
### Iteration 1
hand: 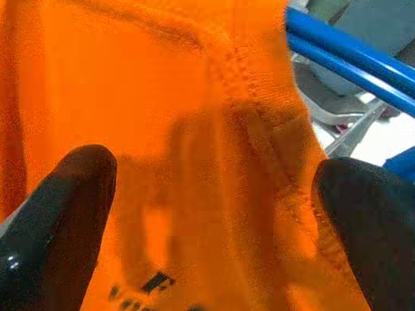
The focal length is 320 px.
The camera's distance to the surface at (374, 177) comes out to 81 millimetres.
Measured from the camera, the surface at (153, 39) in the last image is 100 millimetres away.

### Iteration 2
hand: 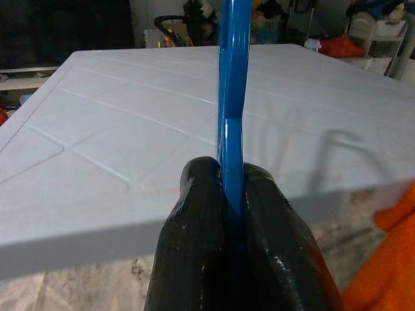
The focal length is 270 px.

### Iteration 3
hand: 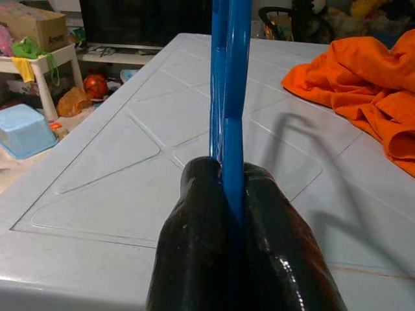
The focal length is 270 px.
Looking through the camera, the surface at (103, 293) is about 138 millimetres away.
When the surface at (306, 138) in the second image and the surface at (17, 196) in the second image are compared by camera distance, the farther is the surface at (306, 138) in the second image.
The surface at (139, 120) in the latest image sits 295 millimetres from the camera.

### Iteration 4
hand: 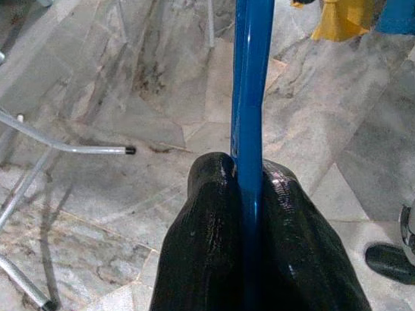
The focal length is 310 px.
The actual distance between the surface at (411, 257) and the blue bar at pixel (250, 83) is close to 468 millimetres.
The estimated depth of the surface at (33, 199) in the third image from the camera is 183 millimetres.
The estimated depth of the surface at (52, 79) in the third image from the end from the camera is 547 millimetres.
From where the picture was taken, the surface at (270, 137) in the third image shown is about 284 millimetres away.
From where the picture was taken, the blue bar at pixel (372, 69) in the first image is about 86 millimetres away.
